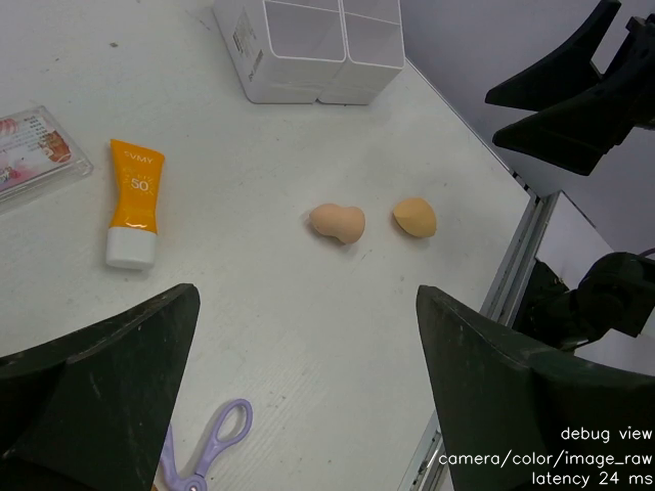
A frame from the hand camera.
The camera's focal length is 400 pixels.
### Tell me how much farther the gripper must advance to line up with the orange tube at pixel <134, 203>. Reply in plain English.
Approx. 14.5 centimetres.

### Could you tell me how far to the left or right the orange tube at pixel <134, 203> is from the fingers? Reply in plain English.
Approximately 14.2 centimetres to the left.

